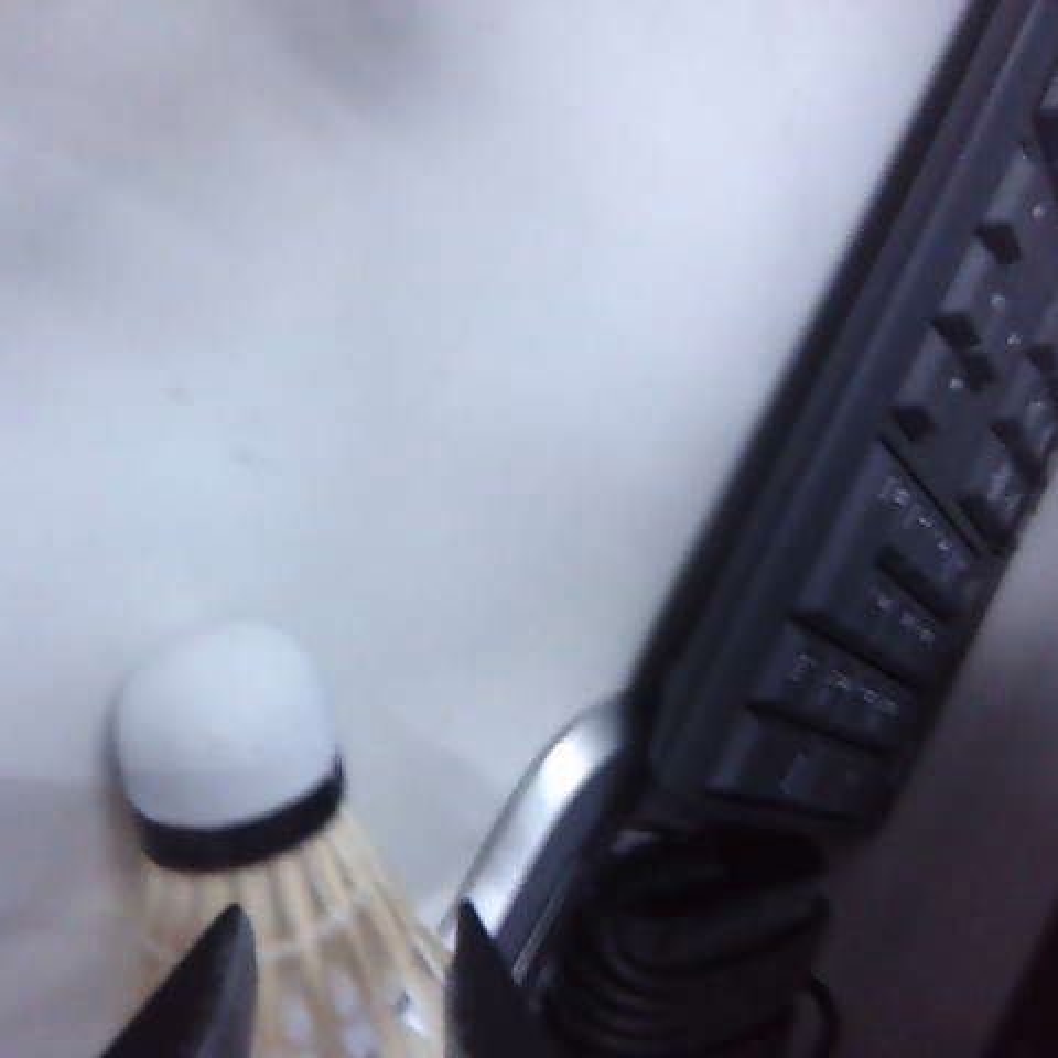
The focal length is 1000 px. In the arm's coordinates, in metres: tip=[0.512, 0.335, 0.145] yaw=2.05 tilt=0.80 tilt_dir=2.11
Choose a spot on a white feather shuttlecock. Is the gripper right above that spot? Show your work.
White feather shuttlecock: pixel (223, 732)
Going straight down, the gripper lands at: (231, 798)
Gap right in the picture ~ 0.005 m
Gap up in the picture ~ 0.002 m
Picture right, in the arm's axes = (cos(yaw), sin(yaw)) = (cos(2.05), sin(2.05)) = (-0.461, 0.887)
Picture up, in the arm's axes = (-sin(yaw), cos(yaw)) = (-0.887, -0.461)
Move = gap right * picture right + gap up * picture up = 0.005 * (-0.461, 0.887) + 0.002 * (-0.887, -0.461) = (-0.004, 0.004) m
Goal = tip + move = (0.512, 0.335) + (-0.004, 0.004) = (0.508, 0.339) m
Distance to move = sqrt((-0.004)**2 + 0.004**2) = 0.006 m
Lined up (within 0.02 m)? 0.006 < 0.02, so yes
